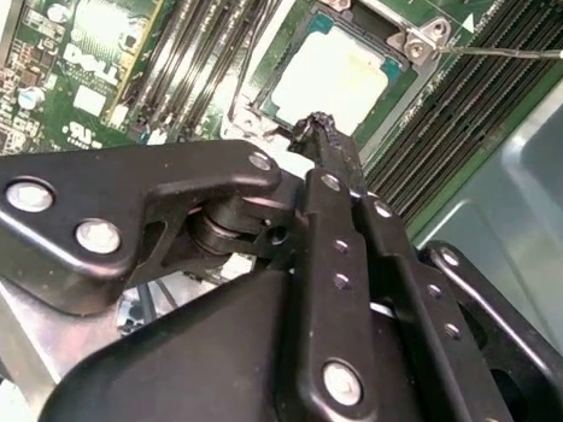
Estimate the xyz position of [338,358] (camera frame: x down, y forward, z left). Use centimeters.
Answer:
(2.1, 6.9, -0.8)

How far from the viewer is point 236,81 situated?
0.224 metres

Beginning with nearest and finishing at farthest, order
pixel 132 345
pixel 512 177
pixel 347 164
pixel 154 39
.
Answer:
1. pixel 132 345
2. pixel 347 164
3. pixel 154 39
4. pixel 512 177

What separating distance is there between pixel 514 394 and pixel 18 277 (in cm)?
10.0

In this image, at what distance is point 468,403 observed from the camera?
7.2 cm

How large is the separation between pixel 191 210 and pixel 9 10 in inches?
6.24

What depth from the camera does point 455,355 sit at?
0.082 metres

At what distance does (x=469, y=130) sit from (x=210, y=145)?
0.164m

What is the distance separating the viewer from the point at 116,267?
0.070m

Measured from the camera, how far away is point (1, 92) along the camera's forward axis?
233 mm

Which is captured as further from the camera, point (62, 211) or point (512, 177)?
point (512, 177)

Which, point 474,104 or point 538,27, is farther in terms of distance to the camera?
point 474,104

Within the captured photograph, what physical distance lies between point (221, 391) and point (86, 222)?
0.032 meters

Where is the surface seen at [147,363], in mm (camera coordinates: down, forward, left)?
(20, 63, 17)

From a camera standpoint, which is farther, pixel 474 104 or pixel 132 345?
pixel 474 104

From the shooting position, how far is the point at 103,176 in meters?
0.084

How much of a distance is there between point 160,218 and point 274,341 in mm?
35

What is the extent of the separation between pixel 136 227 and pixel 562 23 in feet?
0.683

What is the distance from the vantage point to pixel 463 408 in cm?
7.1

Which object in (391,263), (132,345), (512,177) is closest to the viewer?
(132,345)

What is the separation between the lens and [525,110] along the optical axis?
22.7 cm

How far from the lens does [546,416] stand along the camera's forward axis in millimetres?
94

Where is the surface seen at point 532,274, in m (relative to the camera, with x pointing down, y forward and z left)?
(0.025, 0.189, -0.099)
